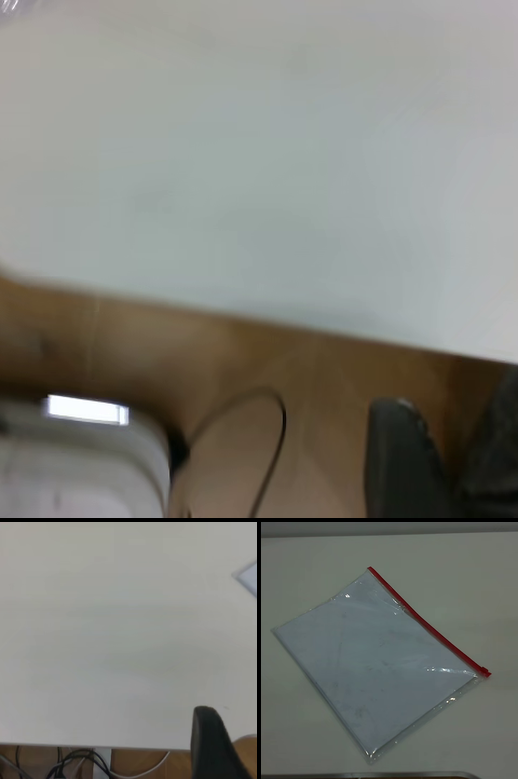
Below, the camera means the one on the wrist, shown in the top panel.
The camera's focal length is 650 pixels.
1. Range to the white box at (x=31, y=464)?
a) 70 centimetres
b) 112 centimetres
a
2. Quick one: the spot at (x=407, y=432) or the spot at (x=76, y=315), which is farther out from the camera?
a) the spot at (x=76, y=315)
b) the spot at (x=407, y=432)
a
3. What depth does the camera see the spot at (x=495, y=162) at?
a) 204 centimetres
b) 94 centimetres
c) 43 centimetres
c
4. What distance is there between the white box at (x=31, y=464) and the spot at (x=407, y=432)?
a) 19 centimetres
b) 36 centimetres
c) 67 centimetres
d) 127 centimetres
c
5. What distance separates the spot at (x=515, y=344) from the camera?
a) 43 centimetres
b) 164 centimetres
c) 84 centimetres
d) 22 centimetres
a
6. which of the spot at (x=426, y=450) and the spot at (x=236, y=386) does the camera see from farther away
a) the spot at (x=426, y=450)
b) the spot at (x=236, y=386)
b
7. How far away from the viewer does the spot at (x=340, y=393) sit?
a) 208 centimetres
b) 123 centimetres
b
